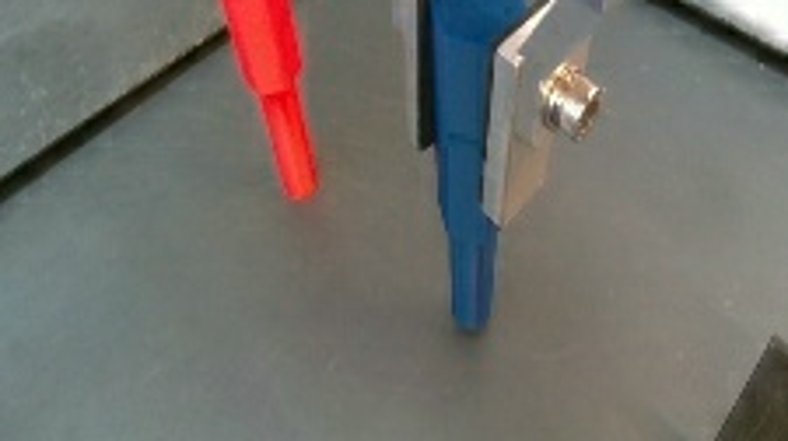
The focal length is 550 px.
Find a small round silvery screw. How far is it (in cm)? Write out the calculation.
Location: (572, 103)
Endpoints: (540, 86), (597, 114)
Span in pixels = sqrt((597 - 540)^2 + (114 - 86)^2) = 64 px
Real span: about 1.3 cm
Distance from the camera = focal length * real span / span in pixels = 550 * 1.3 / 64 = 11.2 cm
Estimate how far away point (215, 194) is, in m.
0.245
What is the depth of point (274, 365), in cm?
20.2
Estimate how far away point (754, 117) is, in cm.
25.6
